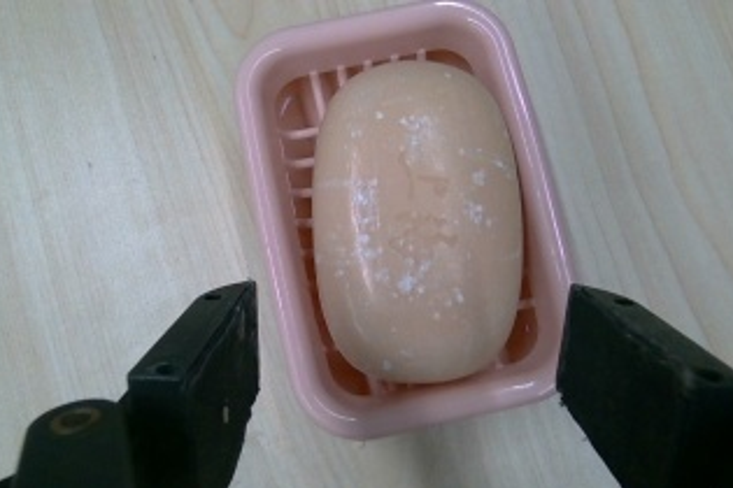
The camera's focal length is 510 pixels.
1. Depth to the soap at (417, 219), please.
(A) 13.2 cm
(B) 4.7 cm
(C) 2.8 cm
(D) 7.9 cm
(A) 13.2 cm
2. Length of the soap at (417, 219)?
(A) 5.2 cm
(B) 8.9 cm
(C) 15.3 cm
(B) 8.9 cm
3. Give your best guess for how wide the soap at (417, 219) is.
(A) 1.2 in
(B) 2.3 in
(B) 2.3 in
